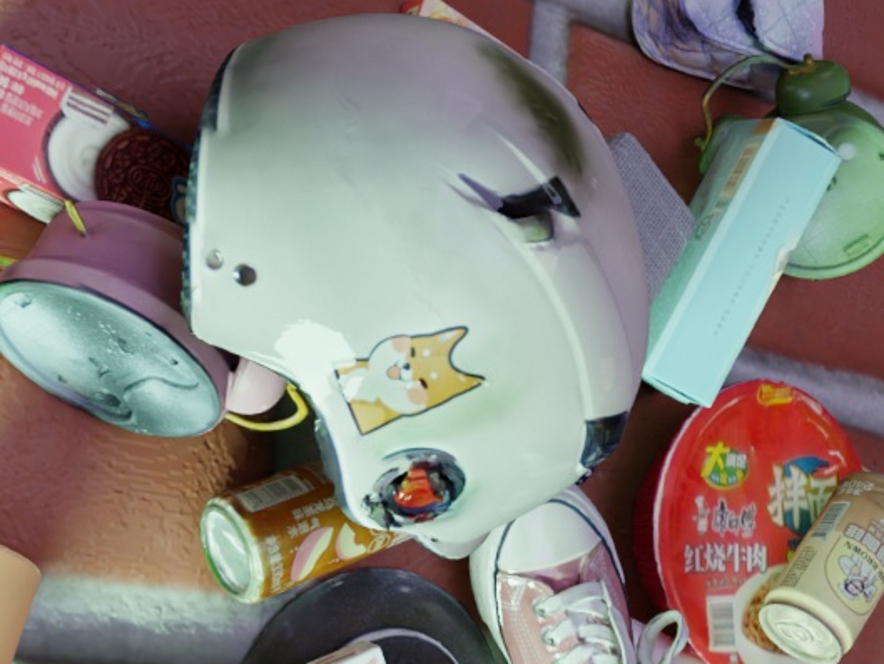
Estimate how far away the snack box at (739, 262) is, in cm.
93.0
